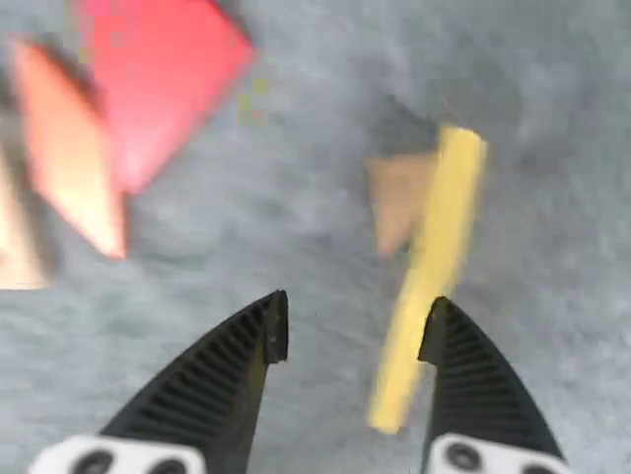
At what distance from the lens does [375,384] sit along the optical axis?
194 mm

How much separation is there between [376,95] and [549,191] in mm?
71

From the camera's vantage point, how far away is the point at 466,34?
0.456 feet

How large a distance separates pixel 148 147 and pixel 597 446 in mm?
233

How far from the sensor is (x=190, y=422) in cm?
8.3

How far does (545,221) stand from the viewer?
16.3 centimetres

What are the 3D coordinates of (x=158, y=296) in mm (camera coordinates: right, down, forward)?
(-67, 24, 179)

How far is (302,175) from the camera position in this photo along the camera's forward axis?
0.16 metres

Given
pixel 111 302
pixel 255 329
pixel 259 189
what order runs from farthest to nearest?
pixel 111 302
pixel 259 189
pixel 255 329

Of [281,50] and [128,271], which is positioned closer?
[281,50]

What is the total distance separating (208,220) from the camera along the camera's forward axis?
0.545ft

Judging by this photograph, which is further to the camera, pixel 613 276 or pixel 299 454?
pixel 299 454

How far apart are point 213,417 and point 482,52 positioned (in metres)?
0.13

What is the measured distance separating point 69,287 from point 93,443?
0.12 metres

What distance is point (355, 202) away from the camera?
0.530 ft

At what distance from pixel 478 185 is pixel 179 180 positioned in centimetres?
10.7

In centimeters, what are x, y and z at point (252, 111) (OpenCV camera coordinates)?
(-2.4, -4.3, 15.0)

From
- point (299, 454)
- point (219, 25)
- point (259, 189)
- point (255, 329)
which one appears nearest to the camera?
point (255, 329)

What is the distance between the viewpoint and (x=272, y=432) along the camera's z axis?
8.09 inches

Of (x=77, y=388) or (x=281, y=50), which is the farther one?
(x=77, y=388)

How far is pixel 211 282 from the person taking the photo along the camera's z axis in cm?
17.6

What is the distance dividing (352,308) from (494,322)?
0.06 m

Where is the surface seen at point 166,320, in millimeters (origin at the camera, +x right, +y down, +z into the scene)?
(-65, 34, 184)
